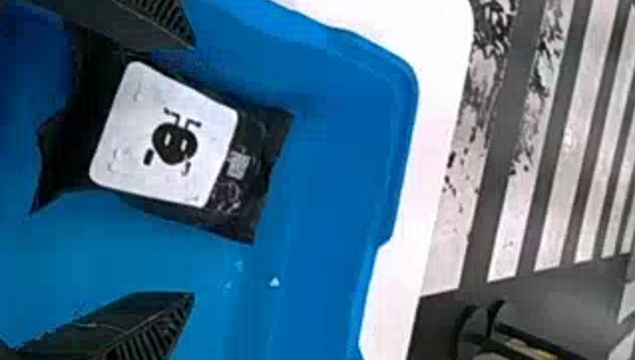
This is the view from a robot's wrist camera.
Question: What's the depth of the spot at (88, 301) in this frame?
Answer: 249 millimetres or so.

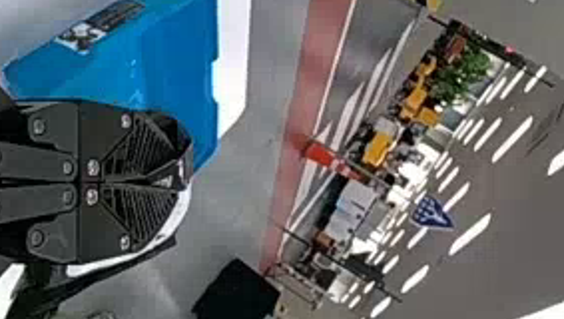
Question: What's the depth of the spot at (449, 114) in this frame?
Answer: 9780 millimetres or so.

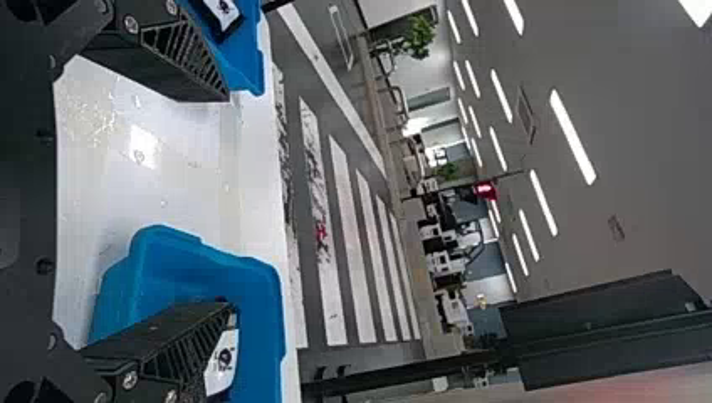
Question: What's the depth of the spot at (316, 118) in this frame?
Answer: 3828 millimetres or so.

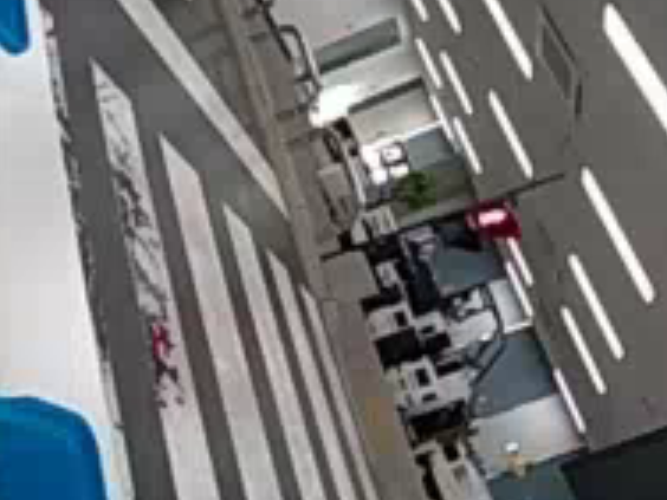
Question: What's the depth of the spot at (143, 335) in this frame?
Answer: 2854 millimetres or so.

